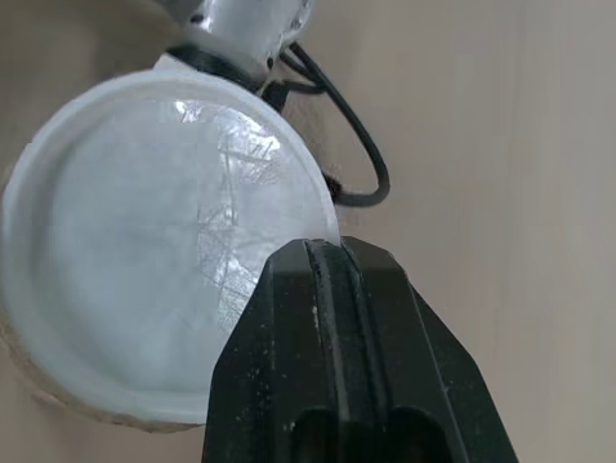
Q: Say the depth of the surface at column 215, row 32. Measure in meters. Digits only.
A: 0.20
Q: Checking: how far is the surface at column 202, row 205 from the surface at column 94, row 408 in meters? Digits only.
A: 0.05
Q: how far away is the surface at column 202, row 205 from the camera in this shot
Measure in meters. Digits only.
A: 0.11
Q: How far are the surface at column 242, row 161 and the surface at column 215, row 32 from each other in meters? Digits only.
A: 0.11
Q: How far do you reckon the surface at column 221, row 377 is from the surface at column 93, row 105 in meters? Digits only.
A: 0.07
